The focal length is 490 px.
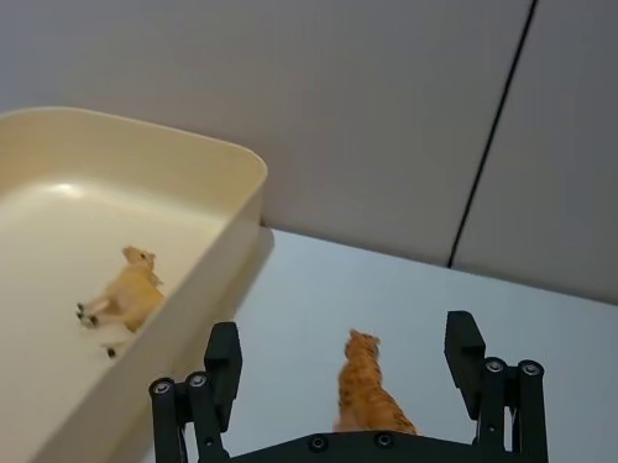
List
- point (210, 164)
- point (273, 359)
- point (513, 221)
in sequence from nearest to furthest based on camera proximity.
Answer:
point (273, 359) → point (513, 221) → point (210, 164)

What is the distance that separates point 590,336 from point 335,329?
210 millimetres

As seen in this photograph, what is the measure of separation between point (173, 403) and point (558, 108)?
32.5 cm

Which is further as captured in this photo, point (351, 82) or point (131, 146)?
point (131, 146)

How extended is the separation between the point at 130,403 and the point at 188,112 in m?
0.259

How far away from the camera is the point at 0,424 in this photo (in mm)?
297

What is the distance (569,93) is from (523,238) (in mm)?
129

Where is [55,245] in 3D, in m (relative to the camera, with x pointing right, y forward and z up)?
(-0.218, 0.427, -0.012)

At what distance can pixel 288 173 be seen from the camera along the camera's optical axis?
445 millimetres

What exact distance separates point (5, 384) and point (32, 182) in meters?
0.215

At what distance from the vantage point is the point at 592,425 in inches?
12.66

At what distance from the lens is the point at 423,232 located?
43.7 cm

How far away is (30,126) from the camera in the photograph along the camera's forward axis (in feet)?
1.465

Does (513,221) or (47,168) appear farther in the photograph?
(47,168)

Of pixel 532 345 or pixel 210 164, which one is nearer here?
pixel 532 345

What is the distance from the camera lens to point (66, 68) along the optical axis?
1.471ft

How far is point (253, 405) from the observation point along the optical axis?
0.322 metres

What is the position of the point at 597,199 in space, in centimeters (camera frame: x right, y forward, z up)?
(22.7, 37.0, 2.5)

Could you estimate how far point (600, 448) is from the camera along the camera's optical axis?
1.009ft

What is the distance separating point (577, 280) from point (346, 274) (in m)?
0.203

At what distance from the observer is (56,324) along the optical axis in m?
0.360

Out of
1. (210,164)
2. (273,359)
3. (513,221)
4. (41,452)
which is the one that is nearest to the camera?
(41,452)

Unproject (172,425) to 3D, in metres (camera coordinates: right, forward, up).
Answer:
(-0.040, 0.143, -0.056)
